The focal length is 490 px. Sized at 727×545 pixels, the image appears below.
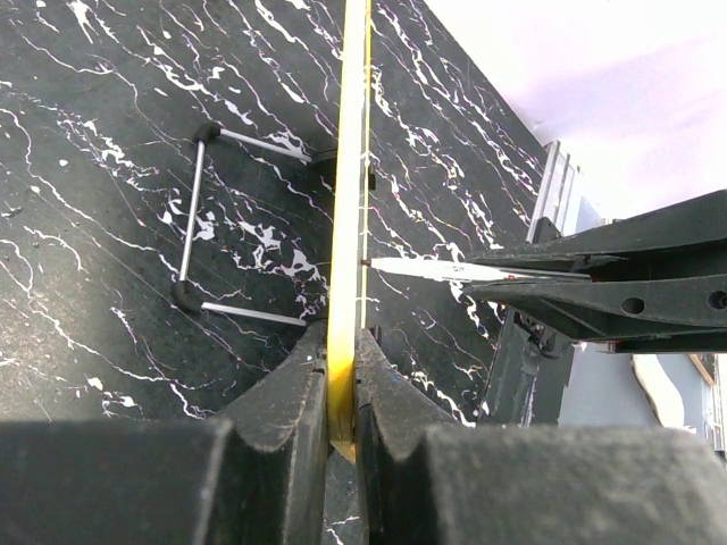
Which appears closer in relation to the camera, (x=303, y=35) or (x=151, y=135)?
(x=151, y=135)

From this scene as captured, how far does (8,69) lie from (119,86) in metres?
0.069

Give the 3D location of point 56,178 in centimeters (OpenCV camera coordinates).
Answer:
(-19.8, -6.0, 30.8)

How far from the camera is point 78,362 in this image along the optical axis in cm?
28.4

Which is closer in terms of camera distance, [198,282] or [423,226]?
[198,282]

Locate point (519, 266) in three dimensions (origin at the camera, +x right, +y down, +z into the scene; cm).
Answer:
(8.3, -0.3, 26.4)

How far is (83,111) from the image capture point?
1.093 feet

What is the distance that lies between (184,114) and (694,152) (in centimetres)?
74.3

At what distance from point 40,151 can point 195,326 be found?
0.150m

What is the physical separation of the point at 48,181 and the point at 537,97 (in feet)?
2.269

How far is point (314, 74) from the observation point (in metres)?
0.498

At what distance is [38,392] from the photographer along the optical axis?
266 mm

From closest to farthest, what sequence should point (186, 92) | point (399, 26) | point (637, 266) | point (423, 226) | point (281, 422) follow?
point (281, 422), point (637, 266), point (186, 92), point (423, 226), point (399, 26)

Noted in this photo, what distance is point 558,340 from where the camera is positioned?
2.040 feet

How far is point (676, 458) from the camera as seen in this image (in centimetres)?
3.3

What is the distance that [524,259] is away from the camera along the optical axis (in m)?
0.259

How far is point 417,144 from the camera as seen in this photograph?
0.574m

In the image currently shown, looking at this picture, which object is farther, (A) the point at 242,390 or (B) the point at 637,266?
(A) the point at 242,390

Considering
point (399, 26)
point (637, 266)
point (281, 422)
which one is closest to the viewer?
point (281, 422)

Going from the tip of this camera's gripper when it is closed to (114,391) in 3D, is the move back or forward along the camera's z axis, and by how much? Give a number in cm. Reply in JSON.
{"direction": "forward", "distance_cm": 14.2}

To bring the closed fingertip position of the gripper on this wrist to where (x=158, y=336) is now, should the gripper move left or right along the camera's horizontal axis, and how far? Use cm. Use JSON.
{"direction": "left", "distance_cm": 12.8}

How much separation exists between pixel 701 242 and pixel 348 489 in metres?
0.285

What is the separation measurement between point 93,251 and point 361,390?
0.278 m

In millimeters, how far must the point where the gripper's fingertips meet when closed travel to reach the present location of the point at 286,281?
255

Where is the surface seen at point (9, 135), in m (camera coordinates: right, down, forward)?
(-0.222, -0.086, 0.298)

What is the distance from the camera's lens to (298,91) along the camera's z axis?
47.6cm

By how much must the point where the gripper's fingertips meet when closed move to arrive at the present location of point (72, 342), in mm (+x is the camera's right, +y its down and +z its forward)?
(-167, 23, 136)
